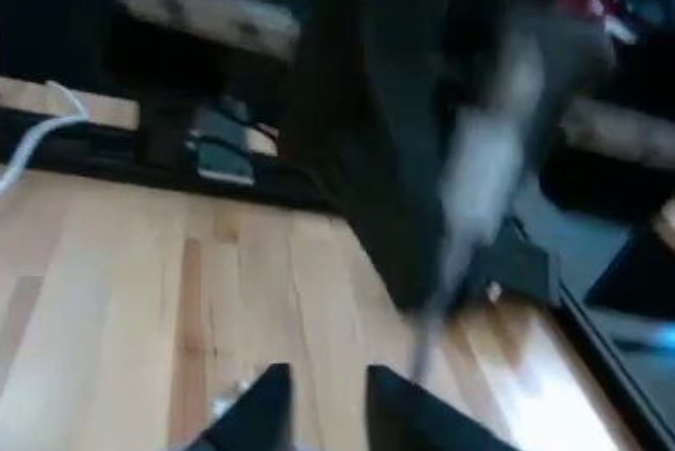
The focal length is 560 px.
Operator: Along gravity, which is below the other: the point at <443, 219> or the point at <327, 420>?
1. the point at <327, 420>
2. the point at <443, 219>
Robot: 1.
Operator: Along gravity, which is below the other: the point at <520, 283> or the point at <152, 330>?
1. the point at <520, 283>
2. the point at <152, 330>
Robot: 2.
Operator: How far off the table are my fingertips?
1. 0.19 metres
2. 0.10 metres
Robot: 1.
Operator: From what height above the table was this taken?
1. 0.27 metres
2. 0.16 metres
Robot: 1.
